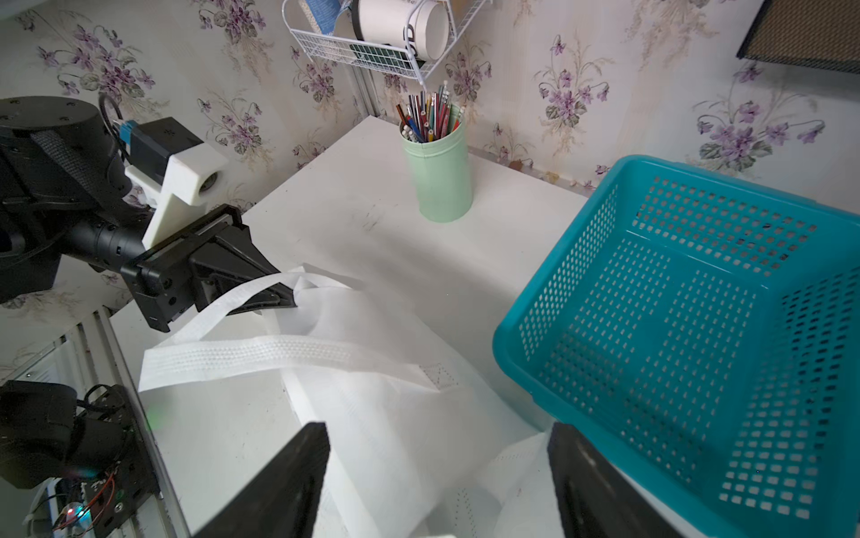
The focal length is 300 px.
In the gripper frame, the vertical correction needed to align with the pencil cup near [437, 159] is 0.8 inches up.
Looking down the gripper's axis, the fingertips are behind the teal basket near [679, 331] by 9.8 inches.
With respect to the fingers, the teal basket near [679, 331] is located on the right.
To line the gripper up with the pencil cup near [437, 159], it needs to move 0.1 inches right.
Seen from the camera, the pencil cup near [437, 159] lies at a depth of 17.9 inches.
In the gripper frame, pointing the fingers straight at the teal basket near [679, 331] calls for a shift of 12.2 inches right and 6.0 inches down.
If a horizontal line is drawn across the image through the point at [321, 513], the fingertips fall above it.
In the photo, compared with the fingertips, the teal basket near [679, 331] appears higher.
